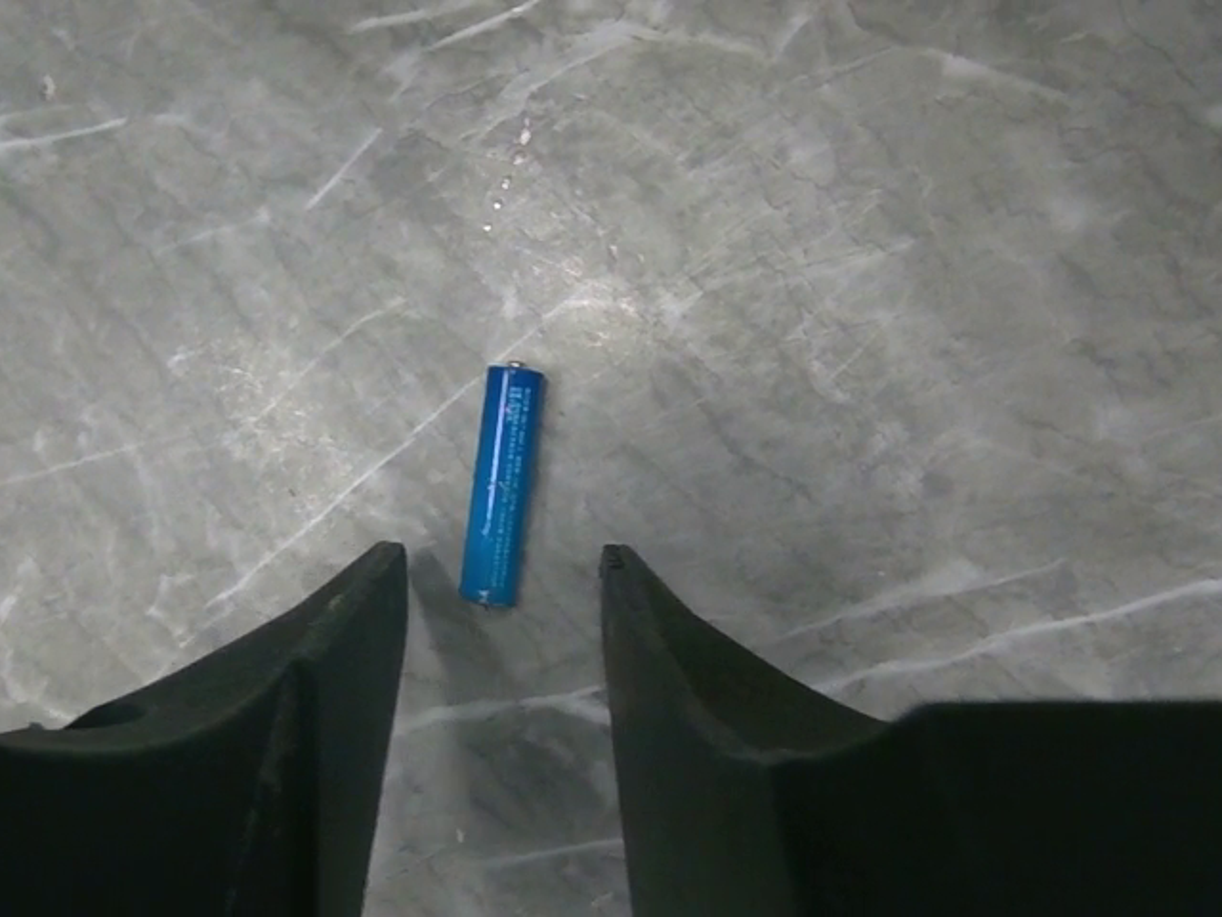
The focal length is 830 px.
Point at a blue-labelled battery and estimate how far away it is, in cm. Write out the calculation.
Pixel: (512, 405)
Edge pixels: (486, 604), (519, 366)
Apparent size = √((519 − 486)² + (604 − 366)²) = 240 px
Physical size ≈ 4.3 cm
Distance from the camera = focal length × physical size / apparent size = 830 × 4.3 / 240 = 14.9 cm
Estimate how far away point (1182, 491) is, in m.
0.141
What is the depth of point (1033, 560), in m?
0.144
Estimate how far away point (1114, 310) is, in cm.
14.1
